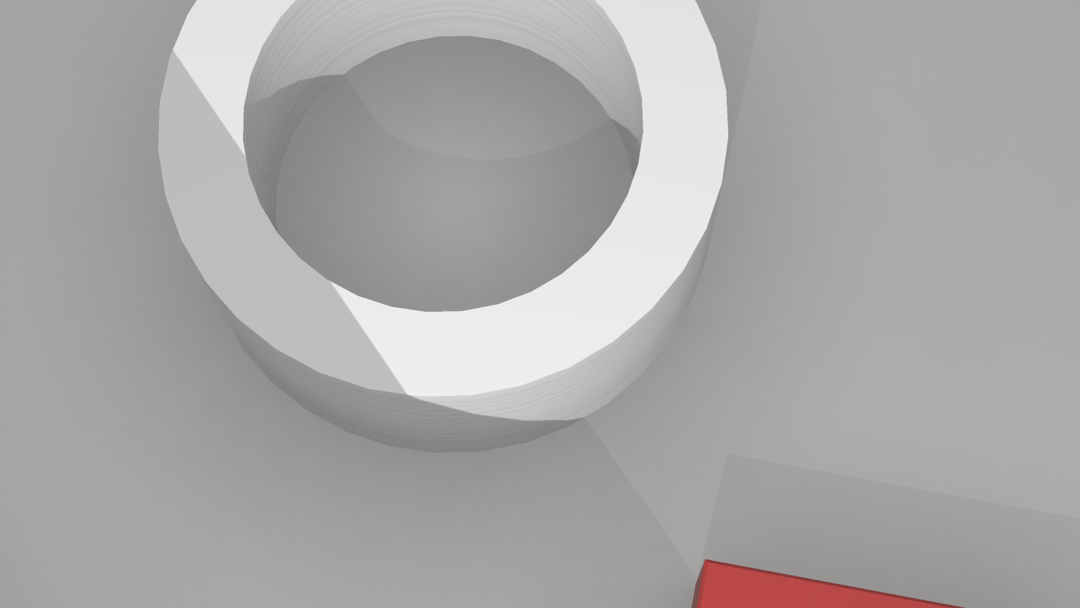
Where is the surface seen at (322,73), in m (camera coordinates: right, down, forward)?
(-0.046, -0.049, 0.452)

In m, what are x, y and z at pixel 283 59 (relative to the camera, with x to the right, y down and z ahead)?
(-0.051, -0.049, 0.427)

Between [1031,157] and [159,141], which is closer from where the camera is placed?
[159,141]

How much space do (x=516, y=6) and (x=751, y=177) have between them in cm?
6.1

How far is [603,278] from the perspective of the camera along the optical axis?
398mm

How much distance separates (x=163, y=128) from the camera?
40.7 centimetres

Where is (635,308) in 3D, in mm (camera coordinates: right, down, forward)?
(18, 1, 396)

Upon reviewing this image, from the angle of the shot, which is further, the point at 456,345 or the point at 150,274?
the point at 150,274

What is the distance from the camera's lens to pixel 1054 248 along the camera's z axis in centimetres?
44.9

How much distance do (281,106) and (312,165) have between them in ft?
0.064

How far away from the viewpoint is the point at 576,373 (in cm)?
40.0

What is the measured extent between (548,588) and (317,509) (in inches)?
1.95

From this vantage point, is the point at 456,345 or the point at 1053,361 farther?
the point at 1053,361

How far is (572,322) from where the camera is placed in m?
0.395

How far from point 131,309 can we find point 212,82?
0.062 metres

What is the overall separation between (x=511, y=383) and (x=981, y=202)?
4.73 inches

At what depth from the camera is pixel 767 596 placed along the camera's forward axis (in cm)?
39.8

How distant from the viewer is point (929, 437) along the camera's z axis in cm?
43.8

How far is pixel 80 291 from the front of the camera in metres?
0.448

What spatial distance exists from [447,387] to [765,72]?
115mm

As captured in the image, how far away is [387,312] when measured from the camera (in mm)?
396
